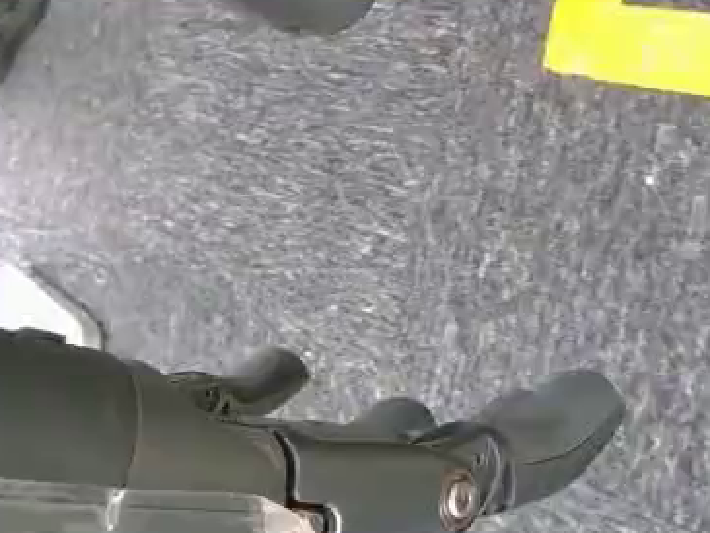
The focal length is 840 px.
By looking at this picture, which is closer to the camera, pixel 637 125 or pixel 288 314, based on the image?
pixel 637 125

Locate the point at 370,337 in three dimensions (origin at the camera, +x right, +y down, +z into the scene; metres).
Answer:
(0.014, 0.059, 0.728)

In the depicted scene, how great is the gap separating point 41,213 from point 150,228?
0.23m

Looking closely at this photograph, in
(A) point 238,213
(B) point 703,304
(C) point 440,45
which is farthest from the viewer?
(A) point 238,213

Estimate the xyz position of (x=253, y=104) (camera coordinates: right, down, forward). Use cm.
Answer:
(-9.9, -16.1, 82.8)

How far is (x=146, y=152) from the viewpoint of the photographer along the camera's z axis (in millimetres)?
940

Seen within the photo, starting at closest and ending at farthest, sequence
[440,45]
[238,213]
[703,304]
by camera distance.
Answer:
[703,304], [440,45], [238,213]

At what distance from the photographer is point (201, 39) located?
2.889 feet

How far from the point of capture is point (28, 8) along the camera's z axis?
108.1 centimetres

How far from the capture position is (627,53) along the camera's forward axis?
1.861 feet

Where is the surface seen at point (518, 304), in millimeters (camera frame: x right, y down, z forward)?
(123, 28, 630)

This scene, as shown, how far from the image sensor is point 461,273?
26.16 inches

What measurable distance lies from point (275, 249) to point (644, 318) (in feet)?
1.20

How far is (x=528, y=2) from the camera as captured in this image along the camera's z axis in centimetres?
62.4

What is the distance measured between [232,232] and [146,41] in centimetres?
26.7

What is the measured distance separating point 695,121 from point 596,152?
0.241 feet

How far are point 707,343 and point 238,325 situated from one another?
455 mm

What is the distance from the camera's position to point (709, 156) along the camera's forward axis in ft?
1.75

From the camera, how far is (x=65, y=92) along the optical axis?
3.471 ft

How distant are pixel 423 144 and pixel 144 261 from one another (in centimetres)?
38.9

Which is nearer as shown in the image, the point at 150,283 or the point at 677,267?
the point at 677,267

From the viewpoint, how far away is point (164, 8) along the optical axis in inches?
36.39

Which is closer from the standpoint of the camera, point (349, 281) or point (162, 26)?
point (349, 281)
